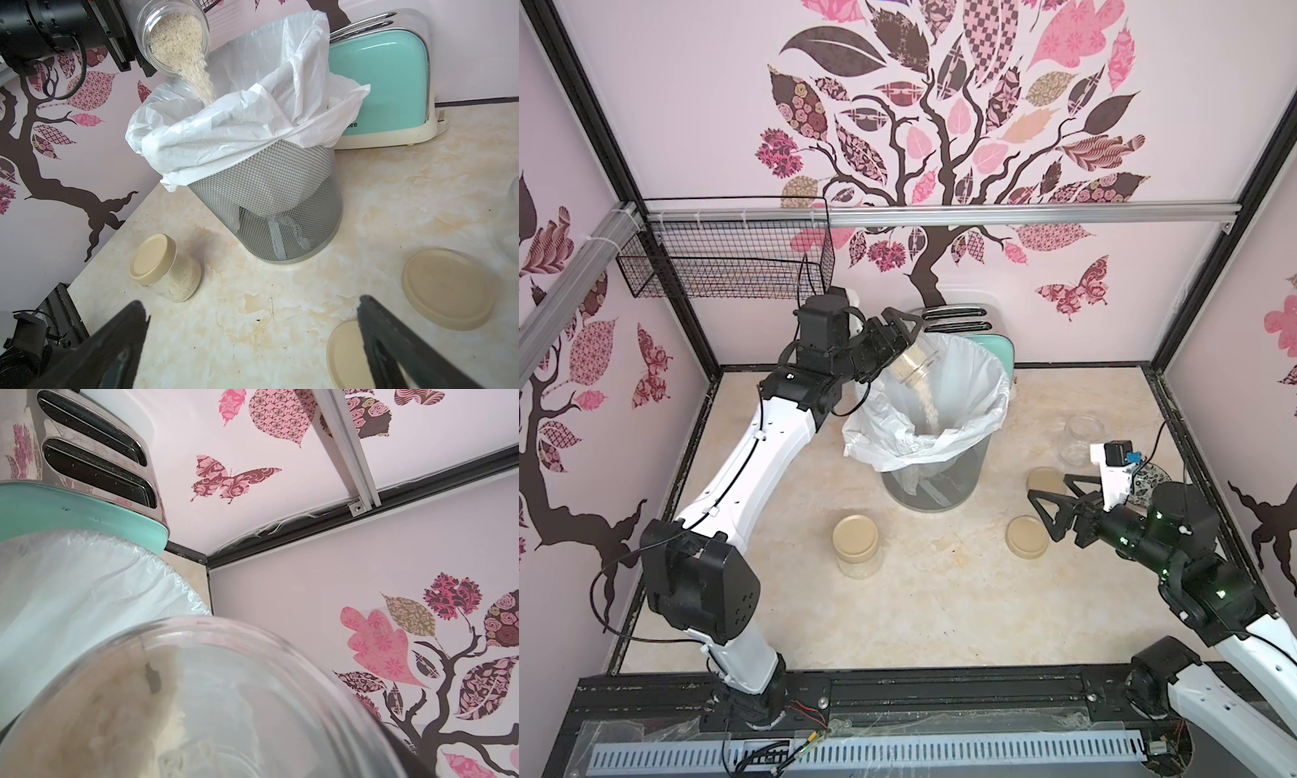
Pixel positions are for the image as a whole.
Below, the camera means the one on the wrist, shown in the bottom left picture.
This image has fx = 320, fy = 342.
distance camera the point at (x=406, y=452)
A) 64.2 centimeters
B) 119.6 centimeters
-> A) 64.2 centimeters
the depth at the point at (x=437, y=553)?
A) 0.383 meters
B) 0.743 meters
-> B) 0.743 meters
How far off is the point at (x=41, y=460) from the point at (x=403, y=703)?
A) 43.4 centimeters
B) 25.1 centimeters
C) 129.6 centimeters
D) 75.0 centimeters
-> D) 75.0 centimeters
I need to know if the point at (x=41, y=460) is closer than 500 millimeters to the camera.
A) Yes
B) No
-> A) Yes
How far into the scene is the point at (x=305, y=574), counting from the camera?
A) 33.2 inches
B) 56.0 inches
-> A) 33.2 inches
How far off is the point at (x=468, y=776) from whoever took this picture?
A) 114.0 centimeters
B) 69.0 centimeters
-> B) 69.0 centimeters
